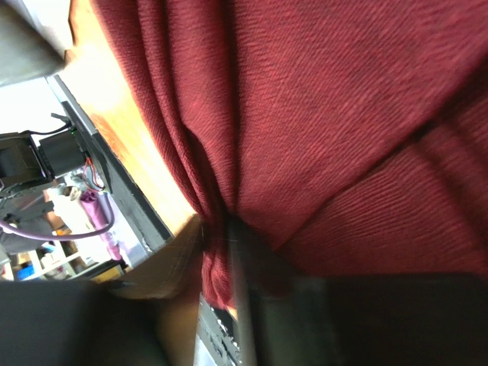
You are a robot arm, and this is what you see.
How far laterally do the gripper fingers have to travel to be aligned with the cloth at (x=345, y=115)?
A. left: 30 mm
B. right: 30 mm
B. right: 30 mm
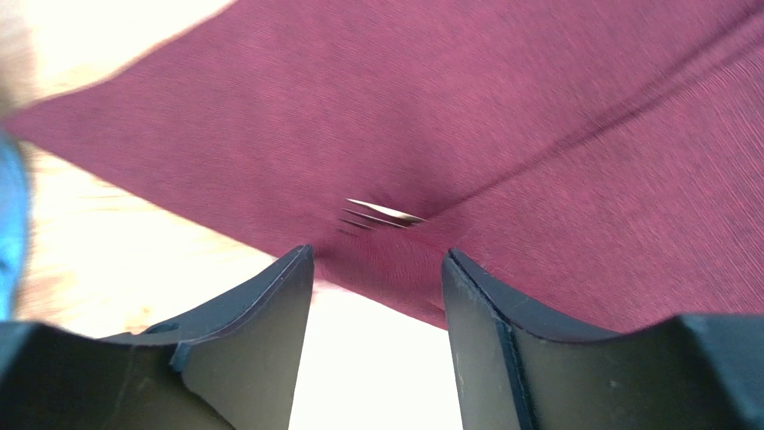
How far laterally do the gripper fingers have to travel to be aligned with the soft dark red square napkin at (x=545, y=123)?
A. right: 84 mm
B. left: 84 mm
A. right: 84 mm
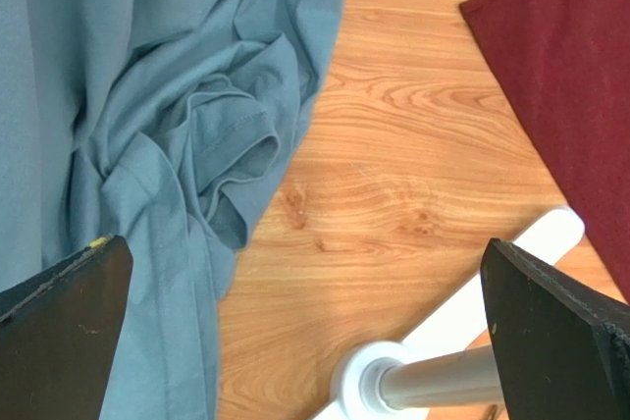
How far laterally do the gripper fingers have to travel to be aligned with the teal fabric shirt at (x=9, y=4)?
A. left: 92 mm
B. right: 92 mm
A. left: 92 mm
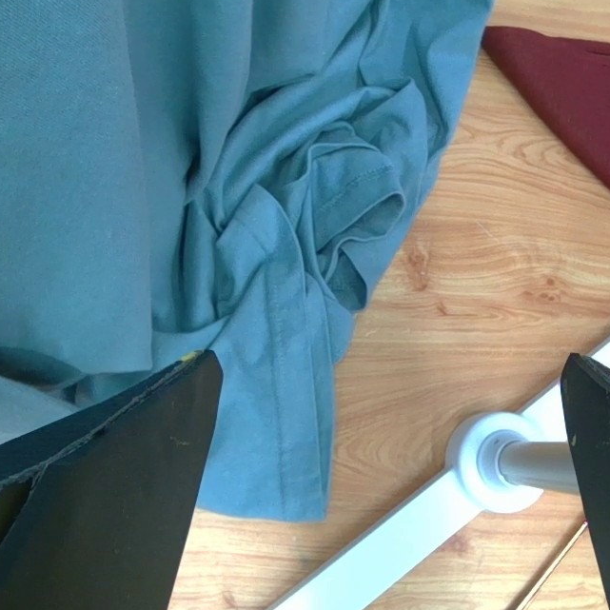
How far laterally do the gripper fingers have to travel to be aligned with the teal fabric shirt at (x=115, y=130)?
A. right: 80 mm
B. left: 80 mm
B. left: 80 mm
